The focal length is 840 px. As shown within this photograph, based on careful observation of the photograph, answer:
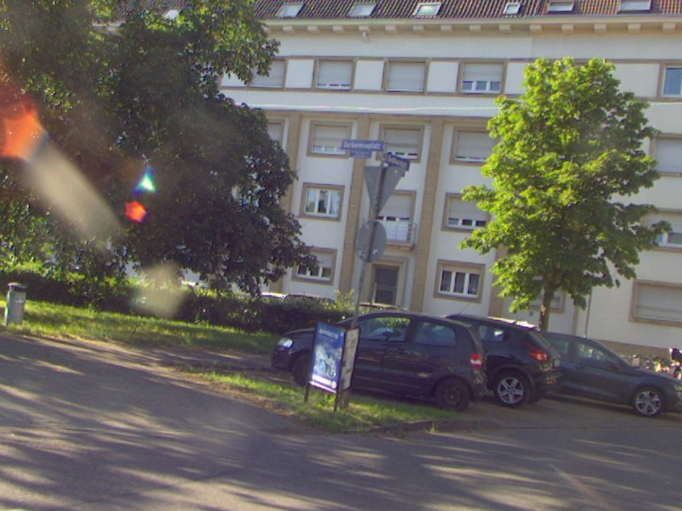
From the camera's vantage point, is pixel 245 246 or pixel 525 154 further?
pixel 525 154

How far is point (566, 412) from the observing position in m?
16.7

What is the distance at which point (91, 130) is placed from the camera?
1793cm

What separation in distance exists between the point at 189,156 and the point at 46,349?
18.4 feet

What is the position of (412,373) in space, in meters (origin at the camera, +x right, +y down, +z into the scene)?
(1.17, 1.91, 14.11)

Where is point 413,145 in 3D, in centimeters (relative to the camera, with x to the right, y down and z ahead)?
(342, -515, 4205)

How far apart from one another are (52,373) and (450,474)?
5.70m

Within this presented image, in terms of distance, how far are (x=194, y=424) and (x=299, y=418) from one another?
198 centimetres

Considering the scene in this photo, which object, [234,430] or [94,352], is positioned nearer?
[234,430]

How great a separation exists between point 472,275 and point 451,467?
32432mm

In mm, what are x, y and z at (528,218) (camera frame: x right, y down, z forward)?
(5398, -1007, 25236)

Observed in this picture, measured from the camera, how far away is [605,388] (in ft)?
60.6

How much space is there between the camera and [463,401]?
45.7ft

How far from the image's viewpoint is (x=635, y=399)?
18.3 metres

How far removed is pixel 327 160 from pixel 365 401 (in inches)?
1217

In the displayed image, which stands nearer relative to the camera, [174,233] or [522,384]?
[522,384]

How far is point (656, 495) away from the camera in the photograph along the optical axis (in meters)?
8.78

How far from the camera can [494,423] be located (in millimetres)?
13285

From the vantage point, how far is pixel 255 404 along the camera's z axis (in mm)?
11604

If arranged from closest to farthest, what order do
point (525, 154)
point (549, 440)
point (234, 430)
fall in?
1. point (234, 430)
2. point (549, 440)
3. point (525, 154)

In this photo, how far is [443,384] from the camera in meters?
14.0

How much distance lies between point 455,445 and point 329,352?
2255 mm

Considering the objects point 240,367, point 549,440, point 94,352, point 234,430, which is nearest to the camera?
point 234,430
